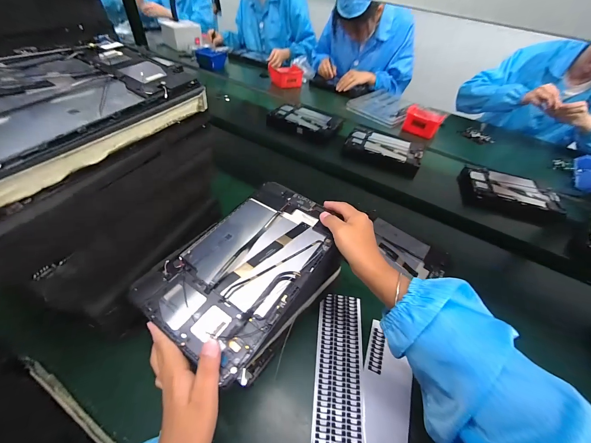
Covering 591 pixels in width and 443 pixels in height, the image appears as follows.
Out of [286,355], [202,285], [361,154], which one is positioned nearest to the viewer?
[202,285]

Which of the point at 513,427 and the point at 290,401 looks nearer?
the point at 513,427

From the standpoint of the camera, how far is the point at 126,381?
1.177 feet

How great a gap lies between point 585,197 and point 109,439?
1303mm

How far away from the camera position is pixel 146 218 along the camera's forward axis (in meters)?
0.304

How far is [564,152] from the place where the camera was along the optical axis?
1052 mm

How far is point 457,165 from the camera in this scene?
0.852m

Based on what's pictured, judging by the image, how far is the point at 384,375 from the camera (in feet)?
1.283

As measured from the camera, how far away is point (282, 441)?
0.330m

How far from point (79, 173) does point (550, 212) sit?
103.0 cm

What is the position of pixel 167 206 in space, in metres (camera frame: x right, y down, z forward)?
(-0.164, -0.020, 0.322)

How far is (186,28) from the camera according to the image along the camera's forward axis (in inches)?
51.45

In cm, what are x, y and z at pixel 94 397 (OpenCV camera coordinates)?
(-27.9, 24.4, 34.9)

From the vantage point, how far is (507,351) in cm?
20.5

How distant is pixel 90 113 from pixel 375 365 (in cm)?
48.3

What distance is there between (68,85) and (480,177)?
0.938m

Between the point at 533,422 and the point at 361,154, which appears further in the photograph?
the point at 361,154

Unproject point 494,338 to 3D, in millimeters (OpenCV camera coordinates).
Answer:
(171, 100, 215)

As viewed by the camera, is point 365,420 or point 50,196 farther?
point 365,420

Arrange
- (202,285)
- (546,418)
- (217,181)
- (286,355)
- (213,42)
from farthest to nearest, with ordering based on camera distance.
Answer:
(213,42) → (217,181) → (286,355) → (202,285) → (546,418)

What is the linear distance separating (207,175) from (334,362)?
1.162 feet

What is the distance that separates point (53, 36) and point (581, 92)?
152.4cm

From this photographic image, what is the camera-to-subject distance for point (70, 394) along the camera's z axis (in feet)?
1.146
